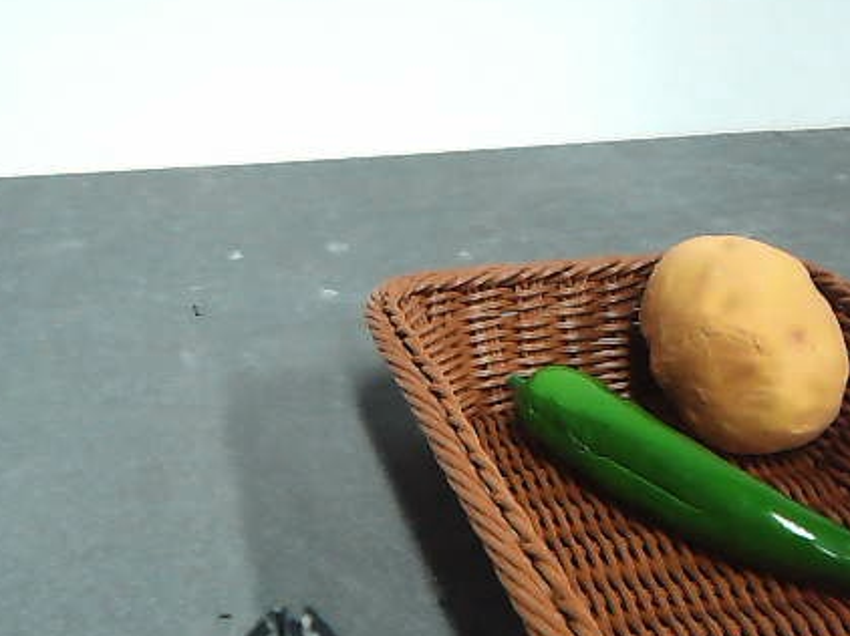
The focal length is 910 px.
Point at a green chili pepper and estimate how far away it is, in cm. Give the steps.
Position in the image: (699, 484)
Edge pixels: (687, 538), (728, 462)
Size in the image = sqrt((728 - 687)**2 + (538 - 462)**2) = 86 px
True size ~ 2.9 cm
Distance = focal length * true size / size in the image = 910 * 2.9 / 86 = 30.7 cm
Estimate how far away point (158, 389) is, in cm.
43.6
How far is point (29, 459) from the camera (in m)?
0.387
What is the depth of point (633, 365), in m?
0.400
